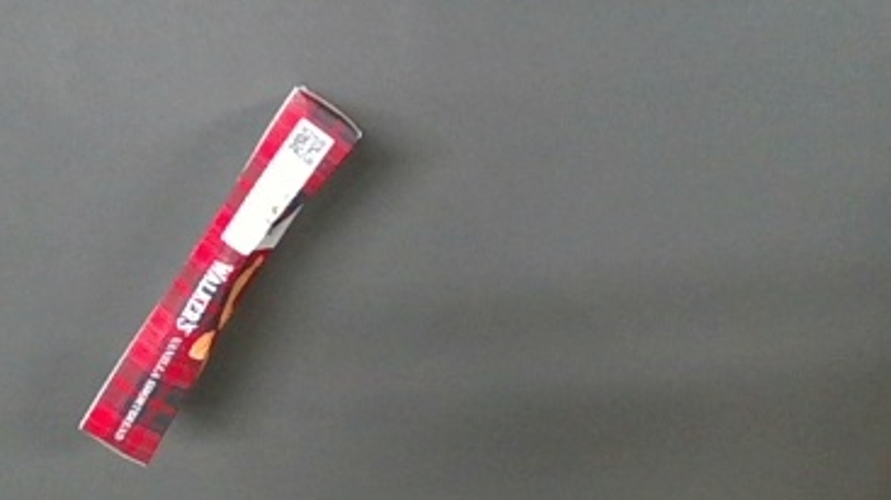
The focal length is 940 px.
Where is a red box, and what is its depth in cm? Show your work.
Location: (222, 277)
Endpoints: (109, 446), (331, 104)
Size in pixels = √((331 − 109)² + (446 − 104)²) = 408 px
Physical size ≈ 21.8 cm
Distance = focal length × physical size ÷ size in pixels = 940 × 21.8 ÷ 408 = 50.2 cm
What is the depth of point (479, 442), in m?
0.589
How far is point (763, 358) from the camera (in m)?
0.578
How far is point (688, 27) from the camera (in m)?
0.544
